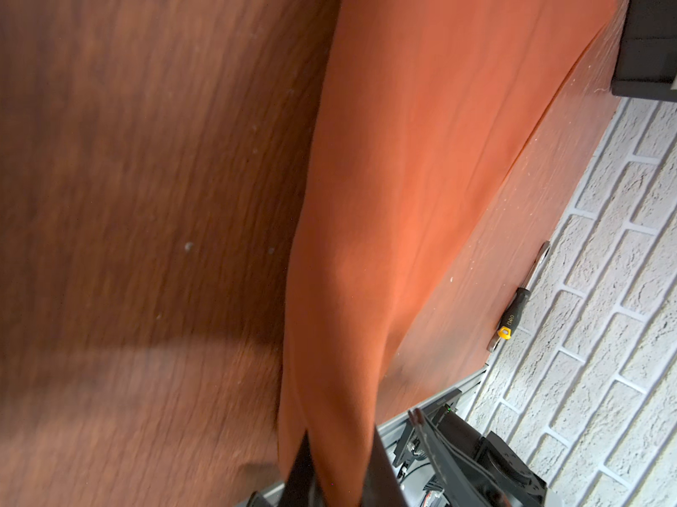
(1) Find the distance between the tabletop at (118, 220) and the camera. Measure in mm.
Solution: 76mm
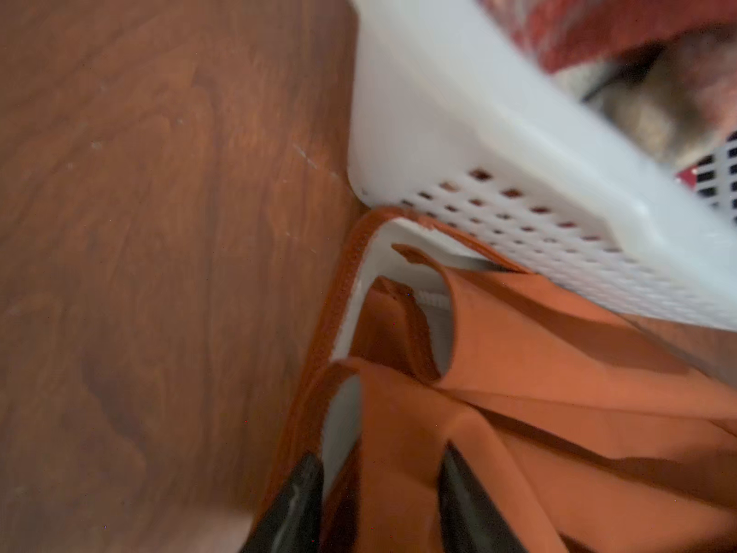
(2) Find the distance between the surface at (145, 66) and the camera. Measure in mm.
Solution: 126mm
